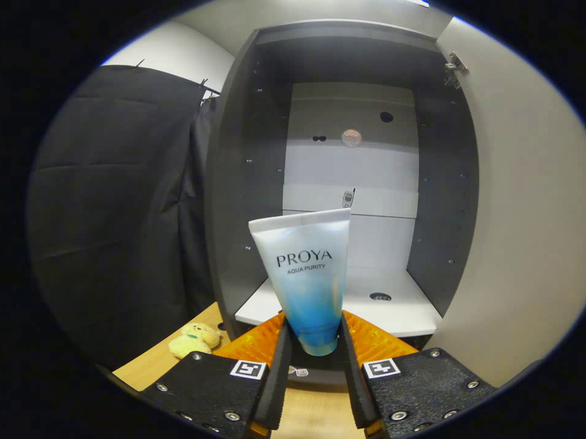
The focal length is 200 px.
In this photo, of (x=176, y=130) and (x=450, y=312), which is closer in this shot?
(x=450, y=312)

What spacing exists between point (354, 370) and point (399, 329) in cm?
24.3

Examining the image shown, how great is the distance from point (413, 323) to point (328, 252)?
0.279 metres

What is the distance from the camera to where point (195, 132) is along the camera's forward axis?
0.839 meters

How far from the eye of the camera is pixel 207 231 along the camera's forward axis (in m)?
0.242

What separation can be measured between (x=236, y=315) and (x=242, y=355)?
23.4cm

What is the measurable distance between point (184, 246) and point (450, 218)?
94.9cm

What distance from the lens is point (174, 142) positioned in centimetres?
78.9

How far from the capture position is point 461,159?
208 millimetres

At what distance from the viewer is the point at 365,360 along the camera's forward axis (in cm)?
6.6

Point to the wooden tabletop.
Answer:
(168, 360)

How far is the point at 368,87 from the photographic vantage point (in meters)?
0.420

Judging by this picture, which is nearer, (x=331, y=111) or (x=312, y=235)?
(x=312, y=235)

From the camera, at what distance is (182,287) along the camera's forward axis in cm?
79.2

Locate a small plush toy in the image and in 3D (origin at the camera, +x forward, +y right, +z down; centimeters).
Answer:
(195,340), at (41.1, -29.2, 37.8)

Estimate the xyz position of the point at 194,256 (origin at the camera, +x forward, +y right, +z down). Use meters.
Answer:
(0.807, -0.446, 0.181)

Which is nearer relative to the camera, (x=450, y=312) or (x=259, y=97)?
(x=450, y=312)

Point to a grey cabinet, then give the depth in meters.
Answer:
[350, 183], 0.456 meters

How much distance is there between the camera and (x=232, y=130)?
24.7 centimetres

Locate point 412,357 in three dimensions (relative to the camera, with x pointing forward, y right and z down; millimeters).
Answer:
(53, 48, 67)
